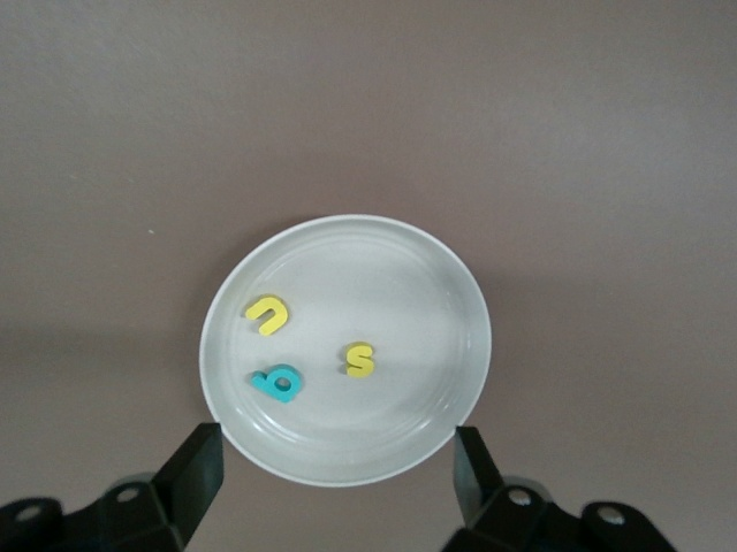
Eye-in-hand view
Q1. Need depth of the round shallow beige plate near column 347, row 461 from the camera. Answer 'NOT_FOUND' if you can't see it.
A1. about 33.7 centimeters

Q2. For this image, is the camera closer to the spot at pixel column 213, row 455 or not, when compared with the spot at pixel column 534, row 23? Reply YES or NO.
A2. YES

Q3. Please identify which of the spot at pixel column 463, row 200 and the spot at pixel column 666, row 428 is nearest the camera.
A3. the spot at pixel column 463, row 200

